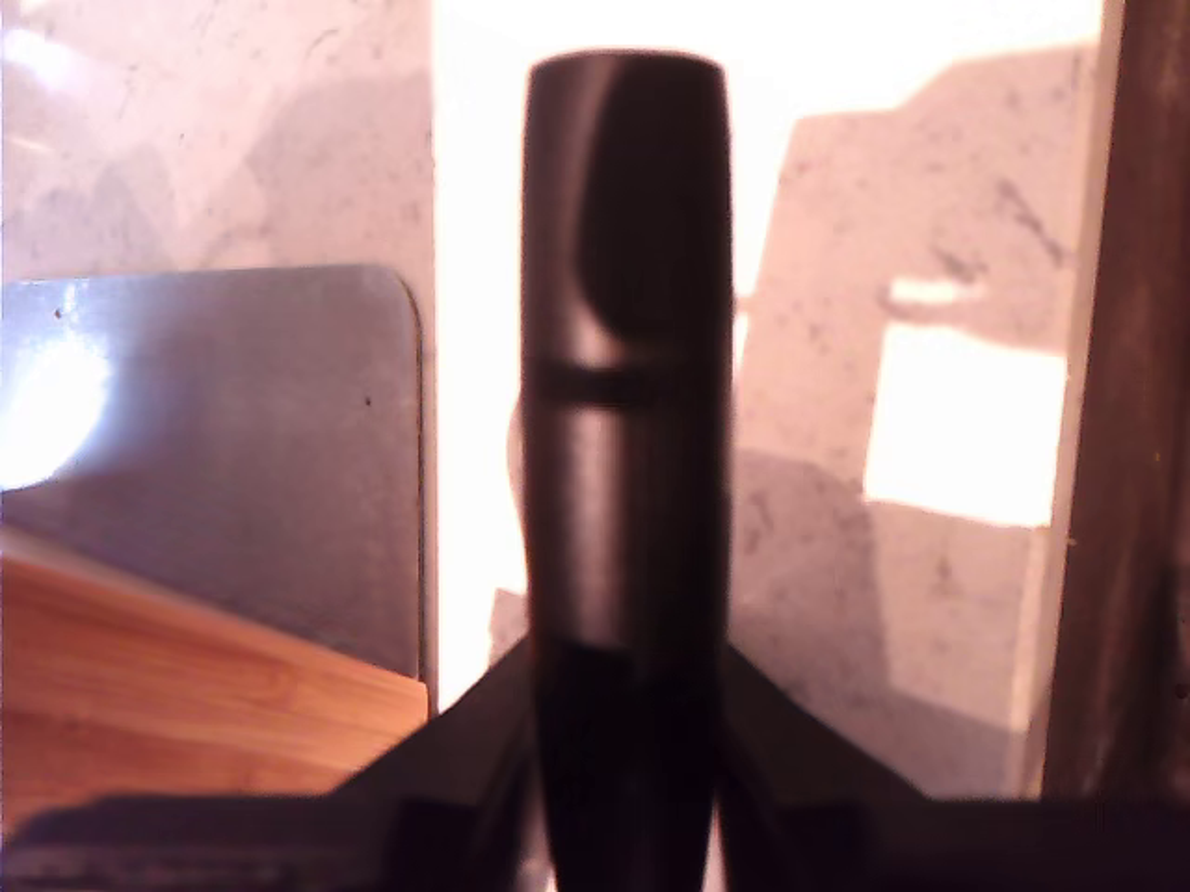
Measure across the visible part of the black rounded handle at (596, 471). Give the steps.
True size ≈ 1.7 cm
Edges: (523, 471), (727, 471)
Apparent size = 727 − 523 = 204 px
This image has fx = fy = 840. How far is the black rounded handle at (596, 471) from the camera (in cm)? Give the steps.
Depth = focal length × true size ÷ apparent size = 840 × 1.7 ÷ 204 = 7.0 cm
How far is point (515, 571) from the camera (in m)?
0.159
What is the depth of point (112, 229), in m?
0.272
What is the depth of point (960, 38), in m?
0.119
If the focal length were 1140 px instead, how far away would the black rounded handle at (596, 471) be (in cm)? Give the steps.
Depth = focal length × true size ÷ apparent size = 1140 × 1.7 ÷ 204 = 9.5 cm
